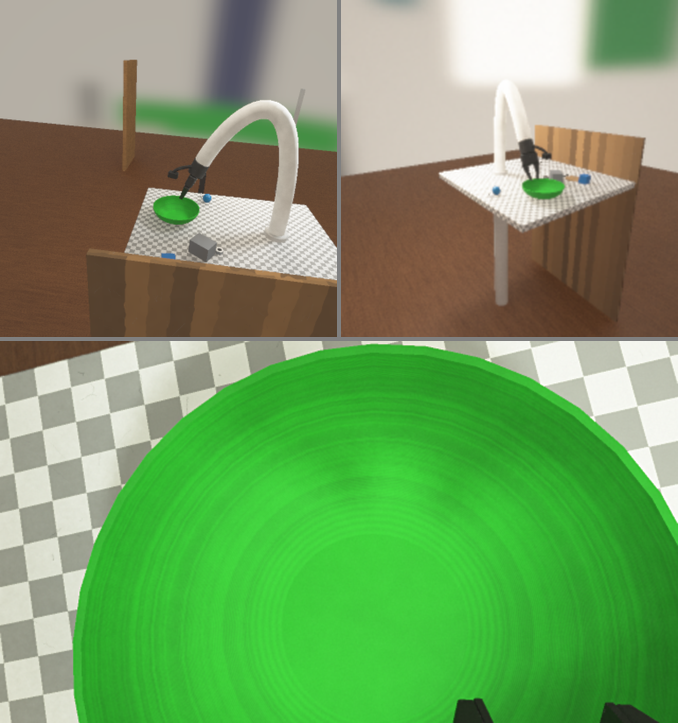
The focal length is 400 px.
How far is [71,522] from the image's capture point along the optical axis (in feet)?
0.637

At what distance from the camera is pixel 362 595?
17.3 cm

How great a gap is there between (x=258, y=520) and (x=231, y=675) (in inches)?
2.63

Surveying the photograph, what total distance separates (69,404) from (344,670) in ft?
0.607

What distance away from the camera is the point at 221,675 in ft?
0.553

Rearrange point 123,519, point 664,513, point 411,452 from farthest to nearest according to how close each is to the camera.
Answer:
point 411,452 > point 123,519 > point 664,513

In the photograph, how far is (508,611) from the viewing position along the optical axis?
0.540ft

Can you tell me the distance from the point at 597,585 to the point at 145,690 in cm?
17.0

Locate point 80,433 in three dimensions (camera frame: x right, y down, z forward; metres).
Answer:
(-0.127, -0.048, 0.197)

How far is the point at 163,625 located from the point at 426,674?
4.30 inches

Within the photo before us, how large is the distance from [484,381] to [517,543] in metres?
0.066

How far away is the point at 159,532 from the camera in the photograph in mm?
152

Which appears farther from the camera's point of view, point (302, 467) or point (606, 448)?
point (302, 467)

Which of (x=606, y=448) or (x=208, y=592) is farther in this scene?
(x=208, y=592)

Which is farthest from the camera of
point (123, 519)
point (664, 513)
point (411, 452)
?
point (411, 452)

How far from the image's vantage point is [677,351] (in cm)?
17.2

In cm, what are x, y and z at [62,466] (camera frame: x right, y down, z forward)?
(-13.6, -3.3, 19.7)

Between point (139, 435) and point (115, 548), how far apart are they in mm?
78

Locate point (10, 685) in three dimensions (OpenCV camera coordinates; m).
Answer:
(-0.157, 0.074, 0.191)

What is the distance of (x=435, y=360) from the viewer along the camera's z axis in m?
0.129

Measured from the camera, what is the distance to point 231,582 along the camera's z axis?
6.81 inches

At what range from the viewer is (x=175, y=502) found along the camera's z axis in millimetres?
152
